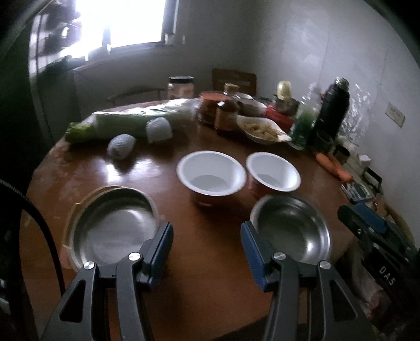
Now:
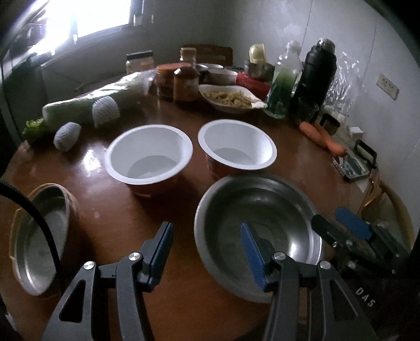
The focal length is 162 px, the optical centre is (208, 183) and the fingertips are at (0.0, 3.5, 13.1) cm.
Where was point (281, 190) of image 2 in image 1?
[303, 206]
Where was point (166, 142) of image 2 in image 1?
[222, 166]
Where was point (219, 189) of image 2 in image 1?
[264, 203]
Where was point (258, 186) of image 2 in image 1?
[288, 203]
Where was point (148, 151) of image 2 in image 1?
[206, 171]
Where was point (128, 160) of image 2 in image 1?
[192, 175]
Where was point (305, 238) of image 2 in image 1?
[318, 242]
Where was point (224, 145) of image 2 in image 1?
[263, 172]
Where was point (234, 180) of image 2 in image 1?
[273, 197]
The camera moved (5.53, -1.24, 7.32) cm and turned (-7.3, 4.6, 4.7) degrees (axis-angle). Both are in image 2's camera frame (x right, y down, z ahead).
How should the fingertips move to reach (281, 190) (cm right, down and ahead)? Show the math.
In image 1: (303, 206)
Lens distortion: too large to triangulate
Depth by eye ≈ 18.6 cm
Right of the camera ≈ 9.1 cm
Down from the camera ≈ 0.8 cm
Offset = (right, down, depth) - fingertips = (9.1, 0.8, 18.6) - (0.0, 3.5, 13.1) = (9.1, -2.7, 5.5) cm
Between the fingers? no
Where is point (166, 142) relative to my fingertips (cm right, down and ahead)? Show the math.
In image 1: (222, 166)
Lens distortion: small
Corrected for the turn = (222, 166) rotated by (7.3, -4.6, -4.7) degrees = (207, 144)
Disparity in x = 207 - 166 = 41 px
Pixels from centre = 207 - 208 = -1 px
Depth = (focal length * move right - pixels from centre * move ahead) / disparity = (162 * 5.53 - (-1) * 7.32) / 41 = (895.86 - (-7.32)) / 41 = 903.18 / 41 = 22.0 cm
Right of the camera ≈ -6.0 cm
Down from the camera ≈ -5.8 cm
Offset = (right, down, depth) - fingertips = (-6.0, -5.8, 22.0) - (0.0, 3.5, 13.1) = (-6.0, -9.3, 8.9) cm
Between the fingers? no
